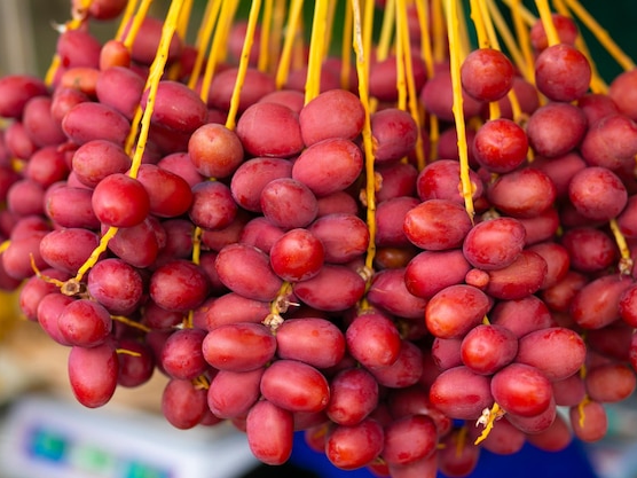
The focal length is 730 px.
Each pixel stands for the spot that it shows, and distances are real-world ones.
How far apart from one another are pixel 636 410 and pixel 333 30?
1042 mm

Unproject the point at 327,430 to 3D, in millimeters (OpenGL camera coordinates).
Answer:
(7, -159, -607)

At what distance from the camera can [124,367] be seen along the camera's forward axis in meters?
0.59

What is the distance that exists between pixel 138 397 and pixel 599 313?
158 cm

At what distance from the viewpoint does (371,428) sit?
542 millimetres

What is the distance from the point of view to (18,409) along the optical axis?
1950 mm

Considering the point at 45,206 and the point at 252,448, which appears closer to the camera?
the point at 252,448

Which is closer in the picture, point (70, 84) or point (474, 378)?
point (474, 378)

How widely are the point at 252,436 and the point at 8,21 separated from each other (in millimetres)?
2236

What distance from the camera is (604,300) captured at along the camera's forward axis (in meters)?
0.57

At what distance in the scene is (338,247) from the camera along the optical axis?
536 mm

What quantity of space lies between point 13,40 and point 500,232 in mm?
2274

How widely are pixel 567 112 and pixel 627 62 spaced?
7.8 inches

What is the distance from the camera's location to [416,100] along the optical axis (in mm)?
712

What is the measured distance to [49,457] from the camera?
1.79 m

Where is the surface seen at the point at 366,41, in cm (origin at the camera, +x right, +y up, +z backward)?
(4, 19, -69)

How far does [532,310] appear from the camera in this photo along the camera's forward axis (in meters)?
0.53

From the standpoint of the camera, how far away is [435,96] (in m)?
0.66

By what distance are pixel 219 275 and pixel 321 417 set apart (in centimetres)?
14

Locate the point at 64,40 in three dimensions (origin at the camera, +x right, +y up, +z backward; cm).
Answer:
(-24, 19, -69)

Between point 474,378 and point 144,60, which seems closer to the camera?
point 474,378
